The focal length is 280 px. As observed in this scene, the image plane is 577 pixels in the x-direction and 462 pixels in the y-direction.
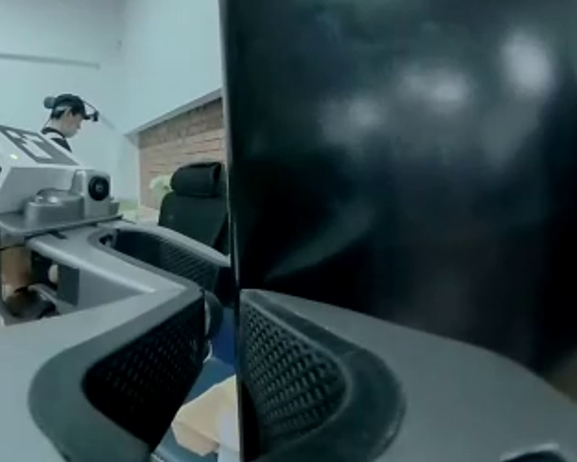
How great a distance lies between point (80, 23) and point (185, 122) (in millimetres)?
1741

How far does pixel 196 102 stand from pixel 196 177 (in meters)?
0.416

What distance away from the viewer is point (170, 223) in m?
1.329

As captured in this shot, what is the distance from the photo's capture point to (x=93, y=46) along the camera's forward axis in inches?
70.12

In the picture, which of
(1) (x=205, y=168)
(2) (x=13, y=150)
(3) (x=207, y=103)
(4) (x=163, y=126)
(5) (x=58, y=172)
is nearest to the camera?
(2) (x=13, y=150)

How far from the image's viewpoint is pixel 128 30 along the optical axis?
5.869 feet

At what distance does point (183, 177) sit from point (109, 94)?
5.383 ft

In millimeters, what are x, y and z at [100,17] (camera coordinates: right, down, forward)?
(-1762, -2010, 1739)

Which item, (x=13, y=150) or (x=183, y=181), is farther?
(x=183, y=181)

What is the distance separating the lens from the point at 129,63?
1.835 metres

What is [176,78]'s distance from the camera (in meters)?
1.340

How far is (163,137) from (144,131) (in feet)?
1.448

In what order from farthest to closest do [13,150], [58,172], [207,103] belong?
1. [207,103]
2. [58,172]
3. [13,150]

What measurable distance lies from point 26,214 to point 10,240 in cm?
1.8

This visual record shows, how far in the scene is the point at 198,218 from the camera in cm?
123.2

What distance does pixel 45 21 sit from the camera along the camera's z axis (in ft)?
4.584

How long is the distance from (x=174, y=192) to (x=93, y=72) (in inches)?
68.60

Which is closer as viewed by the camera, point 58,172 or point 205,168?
point 58,172

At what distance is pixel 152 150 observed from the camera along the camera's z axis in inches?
79.99

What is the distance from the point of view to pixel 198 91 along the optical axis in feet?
3.950

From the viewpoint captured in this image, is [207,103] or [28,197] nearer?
[28,197]

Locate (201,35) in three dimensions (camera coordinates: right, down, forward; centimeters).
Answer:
(-39.9, -95.9, 110.2)

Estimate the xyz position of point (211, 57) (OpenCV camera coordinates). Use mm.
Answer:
(-338, -801, 1090)
